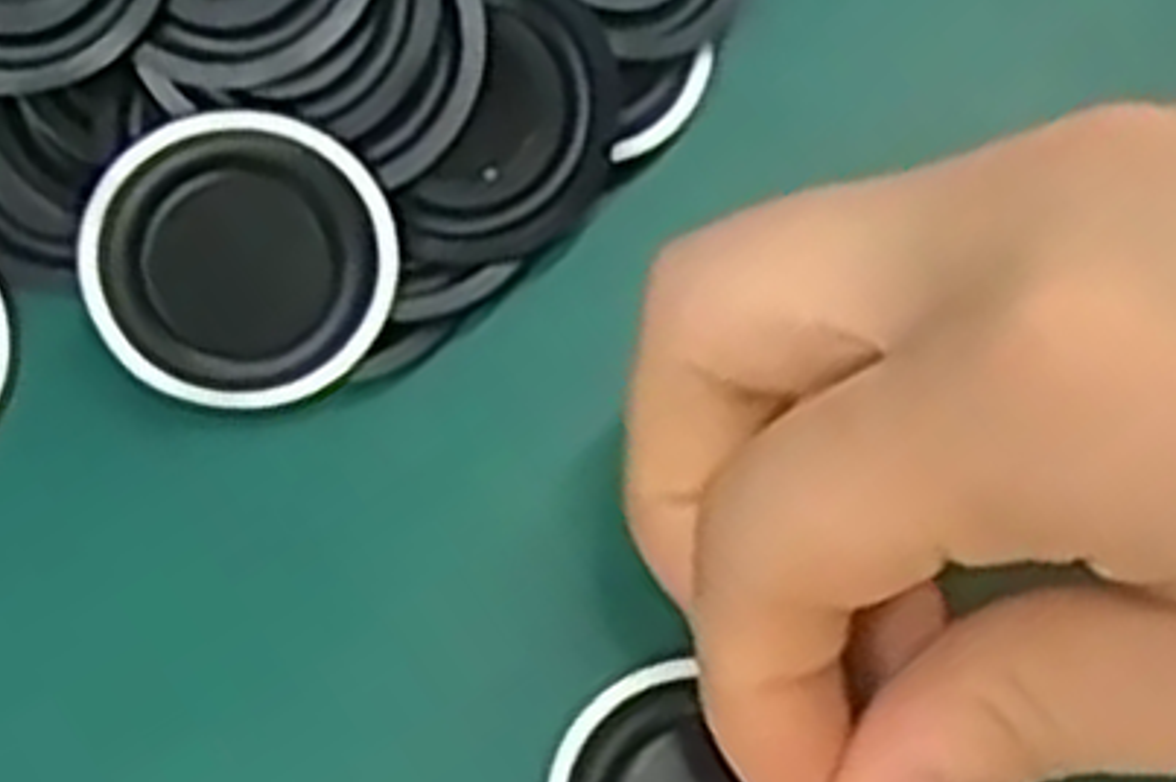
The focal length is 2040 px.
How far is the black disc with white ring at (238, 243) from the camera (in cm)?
25.6
